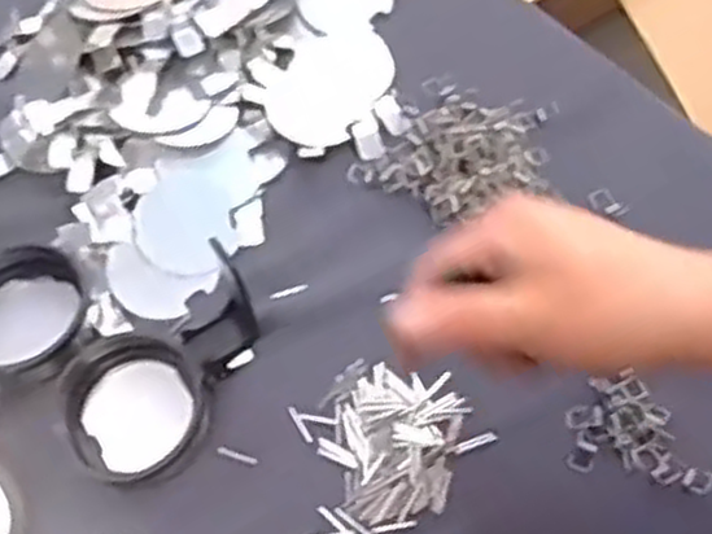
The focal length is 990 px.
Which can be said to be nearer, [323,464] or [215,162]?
[323,464]

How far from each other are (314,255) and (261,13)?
15.7cm

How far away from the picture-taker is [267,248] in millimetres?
520

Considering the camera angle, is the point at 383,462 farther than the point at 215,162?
No

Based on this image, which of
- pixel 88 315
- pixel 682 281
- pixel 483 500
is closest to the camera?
pixel 682 281

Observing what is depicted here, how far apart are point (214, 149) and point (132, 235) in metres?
0.07

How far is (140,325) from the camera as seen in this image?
1.644ft

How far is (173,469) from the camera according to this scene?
46.5cm

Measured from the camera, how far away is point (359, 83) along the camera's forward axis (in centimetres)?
56.3

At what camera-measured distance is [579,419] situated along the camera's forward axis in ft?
1.53

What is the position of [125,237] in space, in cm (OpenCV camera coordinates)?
(-11.9, -1.5, 51.5)

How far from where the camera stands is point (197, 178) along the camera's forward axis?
0.53 meters

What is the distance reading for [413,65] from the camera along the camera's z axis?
575mm

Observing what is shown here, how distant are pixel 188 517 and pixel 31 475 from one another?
0.241 ft

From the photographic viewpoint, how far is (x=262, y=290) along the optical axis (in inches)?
19.86

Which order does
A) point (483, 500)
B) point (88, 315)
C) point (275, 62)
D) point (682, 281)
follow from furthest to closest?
point (275, 62)
point (88, 315)
point (483, 500)
point (682, 281)

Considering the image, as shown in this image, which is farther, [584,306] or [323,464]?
[323,464]

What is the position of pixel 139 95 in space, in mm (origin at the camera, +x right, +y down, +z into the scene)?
(-119, -94, 549)

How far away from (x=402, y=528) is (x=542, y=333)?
141 millimetres

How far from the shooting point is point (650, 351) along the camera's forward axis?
1.135ft

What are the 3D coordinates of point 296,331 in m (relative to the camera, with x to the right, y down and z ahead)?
(-0.030, 0.032, 0.494)

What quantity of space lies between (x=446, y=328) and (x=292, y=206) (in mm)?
192

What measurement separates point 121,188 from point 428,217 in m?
0.16
